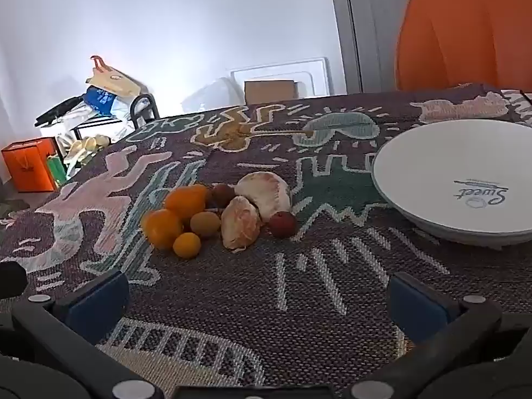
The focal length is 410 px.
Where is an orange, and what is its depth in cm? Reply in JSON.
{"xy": [162, 226], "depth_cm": 36.7}
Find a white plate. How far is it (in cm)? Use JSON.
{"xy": [474, 182], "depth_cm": 35.7}
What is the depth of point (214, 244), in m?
0.372
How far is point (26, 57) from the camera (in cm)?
221.1
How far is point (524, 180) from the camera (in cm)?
33.0
